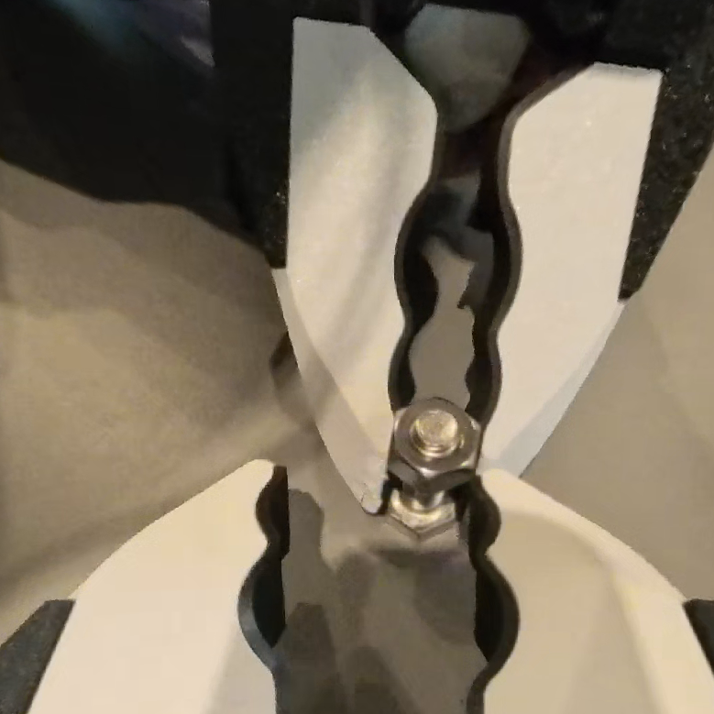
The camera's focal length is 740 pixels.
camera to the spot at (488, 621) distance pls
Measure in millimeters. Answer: The depth is 100 mm.
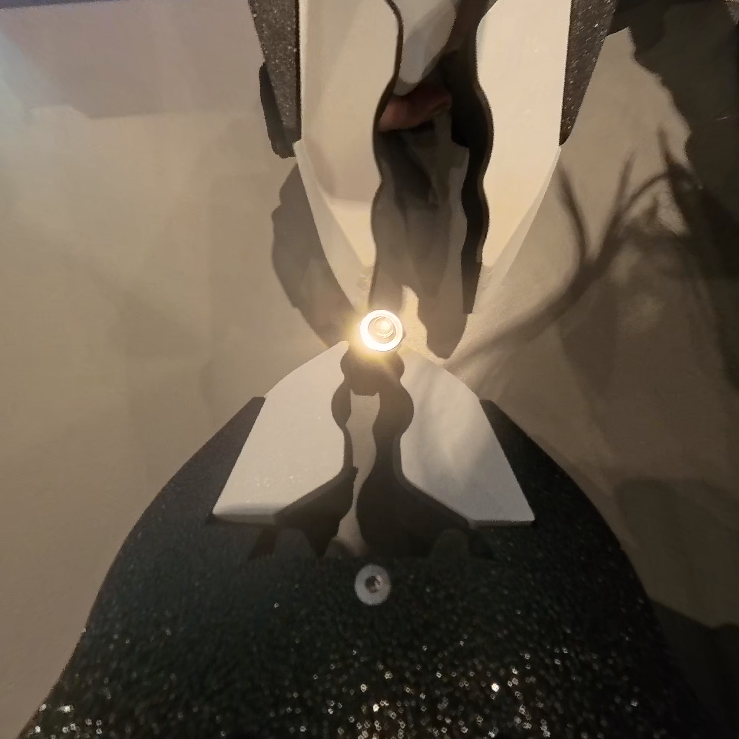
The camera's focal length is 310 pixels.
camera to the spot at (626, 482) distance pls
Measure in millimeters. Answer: The depth is 137 mm.
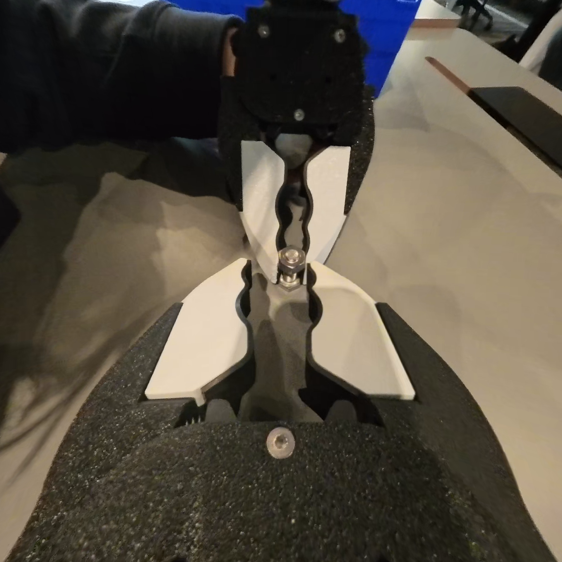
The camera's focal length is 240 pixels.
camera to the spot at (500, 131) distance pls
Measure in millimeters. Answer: The depth is 311 mm.
